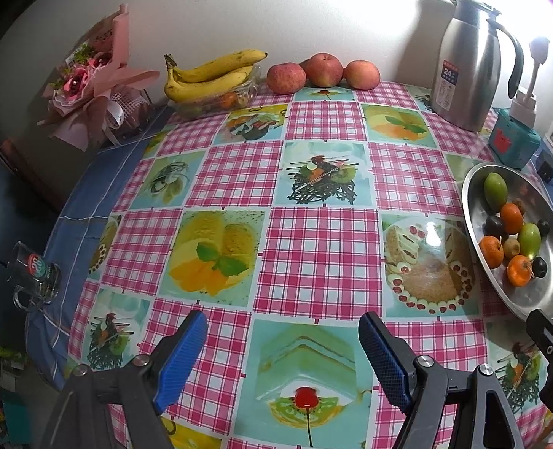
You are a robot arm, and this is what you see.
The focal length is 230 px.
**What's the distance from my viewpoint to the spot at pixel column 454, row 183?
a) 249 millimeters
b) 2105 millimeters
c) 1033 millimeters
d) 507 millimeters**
a)

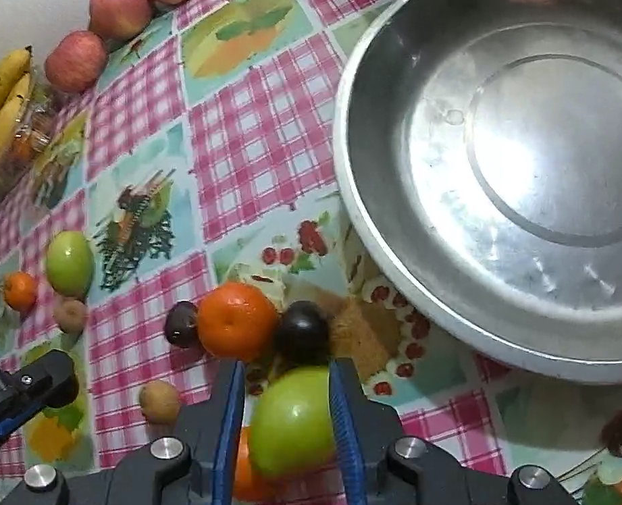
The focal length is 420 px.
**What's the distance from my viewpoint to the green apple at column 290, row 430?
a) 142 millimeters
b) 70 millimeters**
a)

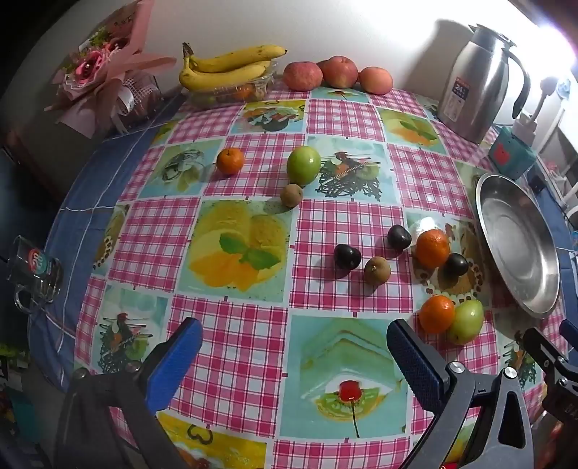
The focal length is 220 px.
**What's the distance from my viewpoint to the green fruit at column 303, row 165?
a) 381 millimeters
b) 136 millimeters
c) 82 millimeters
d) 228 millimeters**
d)

